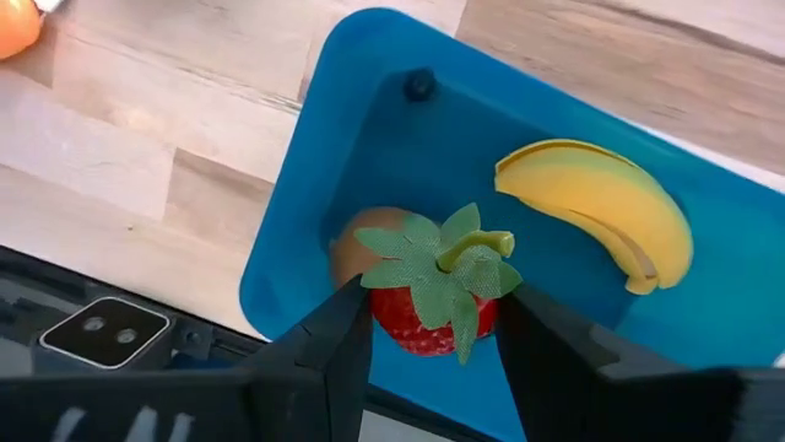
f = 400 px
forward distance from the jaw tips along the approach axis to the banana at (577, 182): 6.0 cm.
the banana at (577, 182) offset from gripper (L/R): 6.1 cm right.
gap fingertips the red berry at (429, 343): 1.9 cm.
